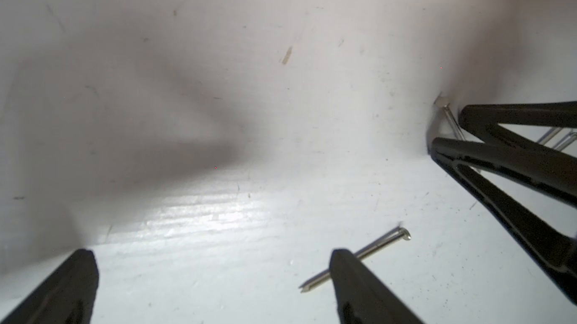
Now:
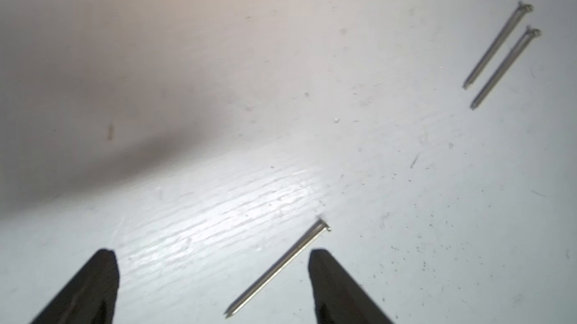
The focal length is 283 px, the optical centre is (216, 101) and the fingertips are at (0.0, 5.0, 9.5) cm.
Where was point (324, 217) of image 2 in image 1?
[403, 225]
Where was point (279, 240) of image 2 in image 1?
[364, 233]
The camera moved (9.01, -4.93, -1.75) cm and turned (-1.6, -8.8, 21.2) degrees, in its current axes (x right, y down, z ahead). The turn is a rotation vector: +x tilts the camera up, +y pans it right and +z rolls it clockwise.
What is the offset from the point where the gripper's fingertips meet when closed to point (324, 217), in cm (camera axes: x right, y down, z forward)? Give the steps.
Same point in image 1: (403, 225)
Lens distortion: small
Without the rotation = (403, 225) rotated by (1.6, 8.8, -21.2) degrees = (507, 138)
Disparity in x = 507 - 324 = 183 px
Pixels from centre = 507 - 216 = 291 px
Depth = (focal length * move right - pixels from centre * move ahead) / disparity = (283 * 9.01 - 291 * (-1.75)) / 183 = (2549.83 - (-509.25)) / 183 = 3059.08 / 183 = 16.7 cm
Right of the camera ~ 6.4 cm
Down from the camera ~ 6.4 cm
From the fingertips = (right, down, depth) - fingertips = (6.4, 6.4, 16.7) - (0.0, 5.0, 9.5) = (6.4, 1.4, 7.2) cm
If I closed now, would that point be between the fingertips? no
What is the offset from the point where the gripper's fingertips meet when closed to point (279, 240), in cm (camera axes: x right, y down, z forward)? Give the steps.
Same point in image 1: (364, 233)
Lens distortion: small
Without the rotation = (364, 233) rotated by (1.6, 8.8, -21.2) degrees = (464, 161)
Disparity in x = 464 - 279 = 185 px
Pixels from centre = 464 - 216 = 248 px
Depth = (focal length * move right - pixels from centre * move ahead) / disparity = (283 * 9.01 - 248 * (-1.75)) / 185 = (2549.83 - (-434)) / 185 = 2983.83 / 185 = 16.1 cm
Right of the camera ~ 3.6 cm
Down from the camera ~ 7.4 cm
From the fingertips = (right, down, depth) - fingertips = (3.6, 7.4, 16.1) - (0.0, 5.0, 9.5) = (3.6, 2.4, 6.6) cm
If I closed now, would that point be between the fingertips? no
